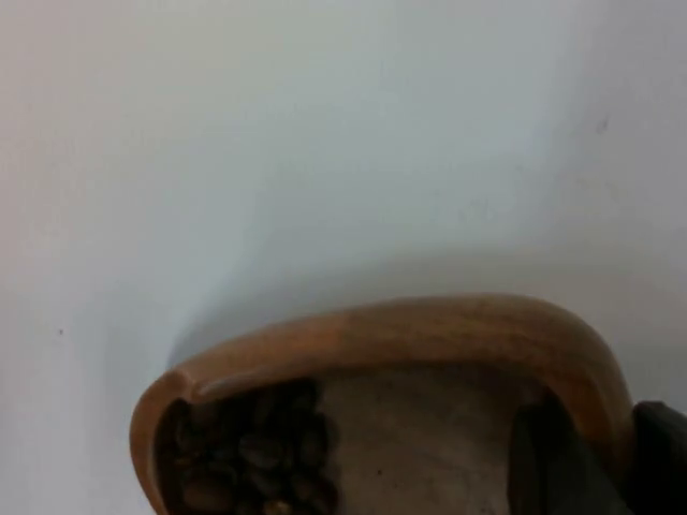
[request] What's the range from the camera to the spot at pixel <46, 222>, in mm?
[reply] Roughly 154 millimetres.
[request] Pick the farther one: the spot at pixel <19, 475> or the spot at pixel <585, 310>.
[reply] The spot at pixel <19, 475> sits farther back.
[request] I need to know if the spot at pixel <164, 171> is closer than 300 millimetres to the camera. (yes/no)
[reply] yes
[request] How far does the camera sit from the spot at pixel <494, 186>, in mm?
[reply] The camera is 135 millimetres from the spot at pixel <494, 186>.
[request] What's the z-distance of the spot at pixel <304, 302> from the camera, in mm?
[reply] The spot at pixel <304, 302> sits about 143 millimetres away.
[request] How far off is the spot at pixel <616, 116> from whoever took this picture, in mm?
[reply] 131 millimetres, roughly.
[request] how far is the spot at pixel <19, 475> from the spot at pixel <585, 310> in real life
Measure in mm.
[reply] It's about 134 millimetres.
